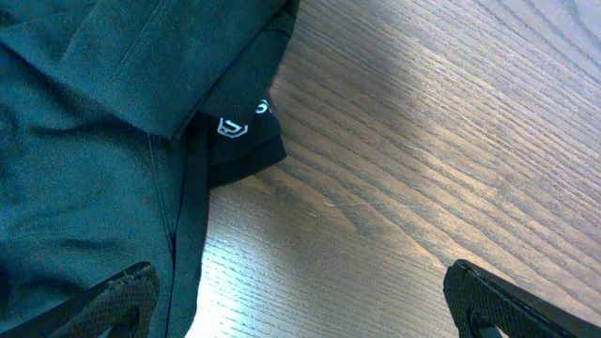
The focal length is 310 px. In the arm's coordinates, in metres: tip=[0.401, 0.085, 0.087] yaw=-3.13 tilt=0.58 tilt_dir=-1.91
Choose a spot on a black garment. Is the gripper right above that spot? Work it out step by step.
Black garment: pixel (138, 123)
Going straight down, the gripper lands at: (266, 236)
Offset right in the picture ≈ -0.067 m
Offset up in the picture ≈ 0.061 m
Picture right, in the arm's axes = (cos(yaw), sin(yaw)) = (cos(-3.13), sin(-3.13)) = (-1.000, -0.012)
Picture up, in the arm's axes = (-sin(yaw), cos(yaw)) = (0.012, -1.000)
Move = offset right × picture right + offset up × picture up = -0.067 × (-1.000, -0.012) + 0.061 × (0.012, -1.000) = (0.068, -0.060) m
New position = tip + move = (0.401, 0.085) + (0.068, -0.060) = (0.469, 0.025) m
Length of the move = √(0.068² + (-0.060)²) = 0.091 m
Lined up (within 0.02 m)? 0.091 ≥ 0.02, so no
